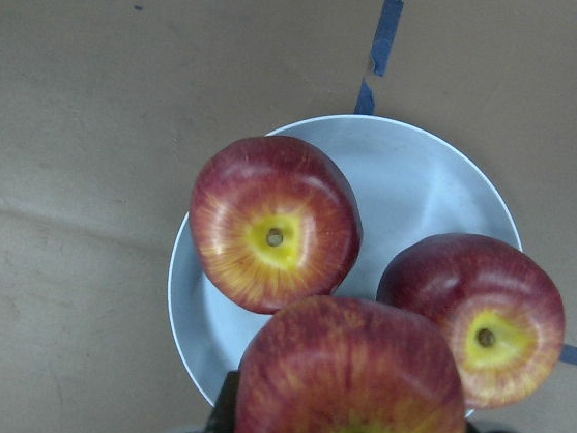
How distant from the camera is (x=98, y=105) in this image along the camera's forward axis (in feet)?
0.834

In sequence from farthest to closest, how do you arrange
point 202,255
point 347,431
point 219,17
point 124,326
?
1. point 124,326
2. point 219,17
3. point 202,255
4. point 347,431

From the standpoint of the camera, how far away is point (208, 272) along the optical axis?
0.197 metres

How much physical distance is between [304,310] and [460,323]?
0.097 metres

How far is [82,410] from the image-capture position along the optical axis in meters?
0.274

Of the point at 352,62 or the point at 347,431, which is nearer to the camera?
the point at 347,431

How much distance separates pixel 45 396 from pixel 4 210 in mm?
108

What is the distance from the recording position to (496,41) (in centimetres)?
24.8

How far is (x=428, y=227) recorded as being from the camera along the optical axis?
0.258m

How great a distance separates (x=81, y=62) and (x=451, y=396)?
0.237m

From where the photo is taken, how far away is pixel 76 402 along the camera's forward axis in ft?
0.898

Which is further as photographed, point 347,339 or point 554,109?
point 554,109

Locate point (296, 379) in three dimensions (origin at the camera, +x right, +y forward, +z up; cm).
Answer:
(0.2, 10.8, -3.7)

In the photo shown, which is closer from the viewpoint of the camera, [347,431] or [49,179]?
[347,431]

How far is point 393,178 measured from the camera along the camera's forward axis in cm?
25.5

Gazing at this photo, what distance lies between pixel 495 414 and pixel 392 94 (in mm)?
191

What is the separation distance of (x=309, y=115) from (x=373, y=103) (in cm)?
3.4

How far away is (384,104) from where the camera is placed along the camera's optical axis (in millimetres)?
252

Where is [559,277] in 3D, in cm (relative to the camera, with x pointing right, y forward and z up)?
(14.8, 26.2, -3.3)

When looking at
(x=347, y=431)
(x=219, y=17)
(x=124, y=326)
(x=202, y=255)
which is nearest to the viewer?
(x=347, y=431)

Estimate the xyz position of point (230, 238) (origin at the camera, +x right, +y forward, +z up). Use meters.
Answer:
(-0.023, 0.190, -0.009)

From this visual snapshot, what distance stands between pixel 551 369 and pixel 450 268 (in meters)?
0.060

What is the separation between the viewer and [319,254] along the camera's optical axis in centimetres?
19.0
